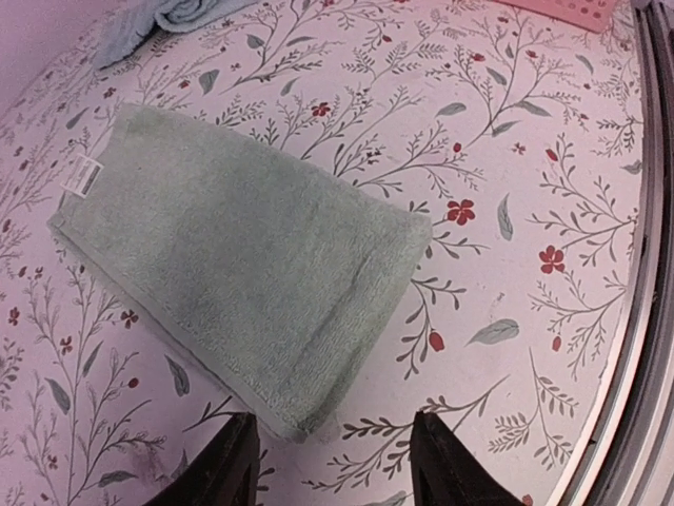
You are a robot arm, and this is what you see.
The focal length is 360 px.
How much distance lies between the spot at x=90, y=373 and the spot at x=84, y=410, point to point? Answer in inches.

1.0 inches

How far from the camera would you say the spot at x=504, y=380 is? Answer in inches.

6.4 inches

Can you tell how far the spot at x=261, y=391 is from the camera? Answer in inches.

6.8 inches

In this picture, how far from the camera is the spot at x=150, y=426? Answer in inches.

6.8 inches

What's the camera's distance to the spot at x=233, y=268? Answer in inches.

8.1 inches

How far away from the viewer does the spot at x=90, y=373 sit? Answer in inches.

7.4 inches

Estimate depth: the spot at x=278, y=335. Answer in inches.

7.3 inches

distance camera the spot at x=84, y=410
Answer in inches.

7.0 inches

